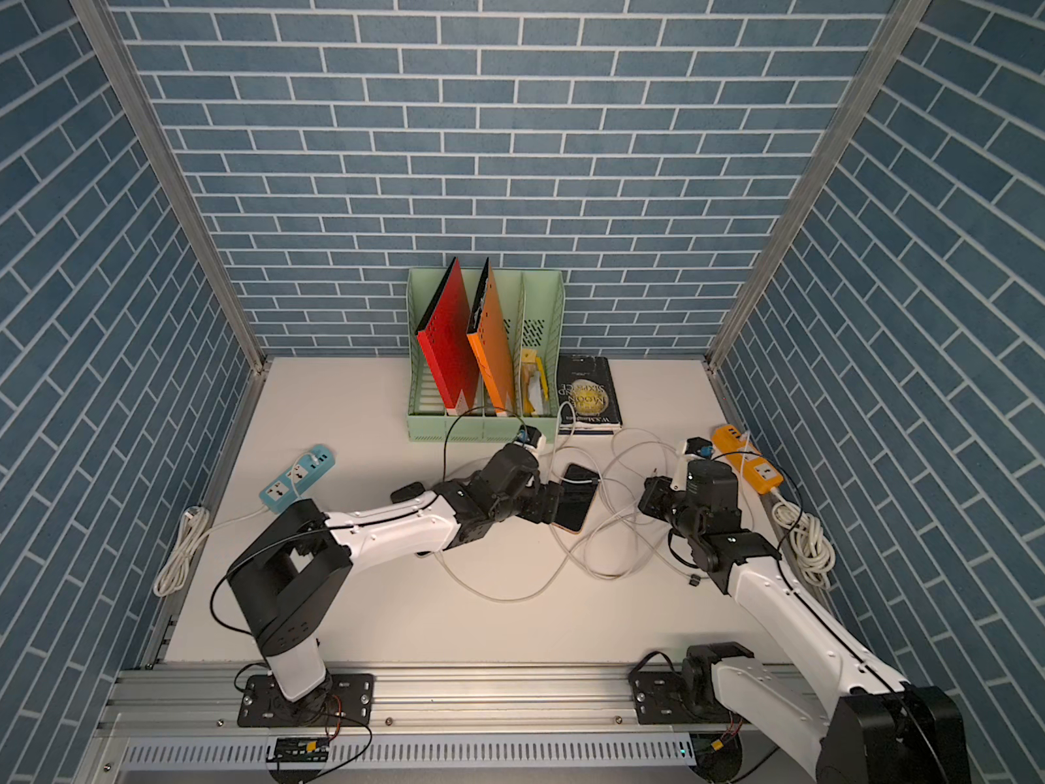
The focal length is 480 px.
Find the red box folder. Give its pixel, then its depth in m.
(446, 339), 0.860 m
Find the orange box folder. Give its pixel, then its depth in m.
(488, 336), 0.893 m
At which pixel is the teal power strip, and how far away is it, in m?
(279, 493), 0.955 m
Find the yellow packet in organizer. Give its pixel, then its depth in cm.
(534, 386), 111.8 cm
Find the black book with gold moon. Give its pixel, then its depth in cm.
(584, 383), 115.1 cm
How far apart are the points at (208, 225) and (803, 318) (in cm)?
121.9
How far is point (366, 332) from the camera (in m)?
1.22
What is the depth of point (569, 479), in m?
1.00
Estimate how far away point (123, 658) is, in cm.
78.7
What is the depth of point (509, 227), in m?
0.99
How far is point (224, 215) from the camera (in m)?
0.97
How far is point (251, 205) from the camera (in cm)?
95.5
